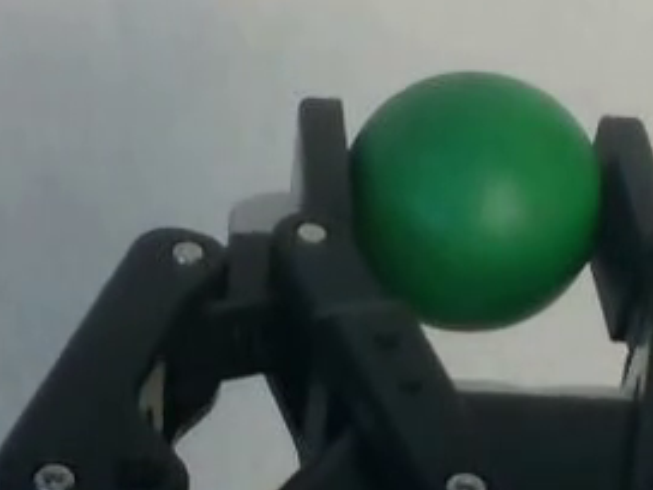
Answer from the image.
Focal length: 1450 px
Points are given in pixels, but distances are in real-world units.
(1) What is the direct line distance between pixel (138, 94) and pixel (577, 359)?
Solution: 16.3 cm
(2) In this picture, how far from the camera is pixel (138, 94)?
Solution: 42.1 cm
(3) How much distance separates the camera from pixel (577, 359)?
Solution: 46.8 cm
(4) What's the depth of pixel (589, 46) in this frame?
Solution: 42.6 cm
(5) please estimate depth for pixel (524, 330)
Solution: 46.4 cm
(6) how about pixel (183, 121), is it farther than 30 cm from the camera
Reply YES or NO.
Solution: YES
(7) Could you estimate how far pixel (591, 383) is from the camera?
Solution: 47.2 cm
